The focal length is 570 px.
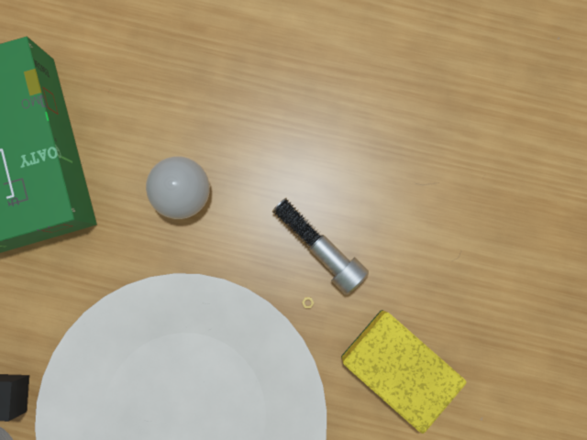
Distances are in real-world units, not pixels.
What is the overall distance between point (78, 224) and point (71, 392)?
0.502 ft

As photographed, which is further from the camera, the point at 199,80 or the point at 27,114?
the point at 199,80

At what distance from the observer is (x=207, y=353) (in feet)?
1.72

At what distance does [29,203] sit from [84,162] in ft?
0.25

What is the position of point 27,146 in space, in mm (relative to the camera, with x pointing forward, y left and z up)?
(490, 229, 64)

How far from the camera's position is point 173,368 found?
1.718 ft

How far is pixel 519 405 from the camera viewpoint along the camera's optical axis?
1.710 feet

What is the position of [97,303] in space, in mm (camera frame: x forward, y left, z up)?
(514, 177, -76)

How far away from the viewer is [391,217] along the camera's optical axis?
538mm

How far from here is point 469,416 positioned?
0.52 metres

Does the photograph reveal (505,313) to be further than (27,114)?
Yes

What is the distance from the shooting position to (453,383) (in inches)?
19.33

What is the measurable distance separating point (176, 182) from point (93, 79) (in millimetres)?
157

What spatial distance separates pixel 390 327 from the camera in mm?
496

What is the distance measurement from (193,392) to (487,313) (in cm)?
28.2

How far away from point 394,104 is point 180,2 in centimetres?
23.3

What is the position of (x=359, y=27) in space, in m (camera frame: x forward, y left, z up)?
(0.554, -0.065, 0.188)

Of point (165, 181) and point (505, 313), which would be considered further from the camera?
point (505, 313)

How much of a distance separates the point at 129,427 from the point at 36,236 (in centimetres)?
19.3

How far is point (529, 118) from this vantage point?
21.44 inches

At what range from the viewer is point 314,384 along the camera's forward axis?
1.664ft
